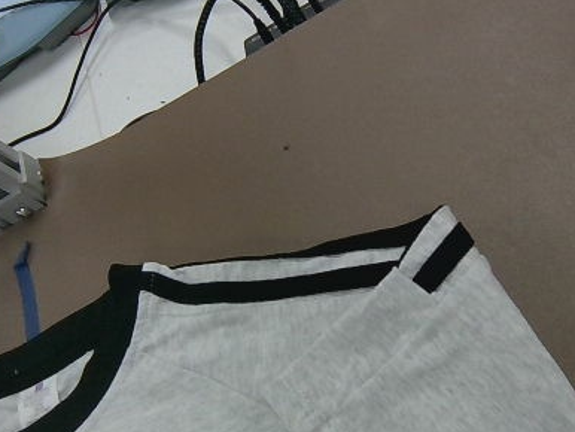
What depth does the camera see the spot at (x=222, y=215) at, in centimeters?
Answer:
About 40.7 centimeters from the camera.
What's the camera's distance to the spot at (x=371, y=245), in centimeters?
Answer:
Close to 35.2 centimeters.
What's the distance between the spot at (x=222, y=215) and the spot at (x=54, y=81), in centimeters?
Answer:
Estimated: 37.6 centimeters.
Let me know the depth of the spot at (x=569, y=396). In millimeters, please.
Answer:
273 millimeters from the camera.
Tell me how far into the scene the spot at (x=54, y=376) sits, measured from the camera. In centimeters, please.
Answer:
The depth is 40.6 centimeters.
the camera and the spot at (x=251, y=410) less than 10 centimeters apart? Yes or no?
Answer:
No
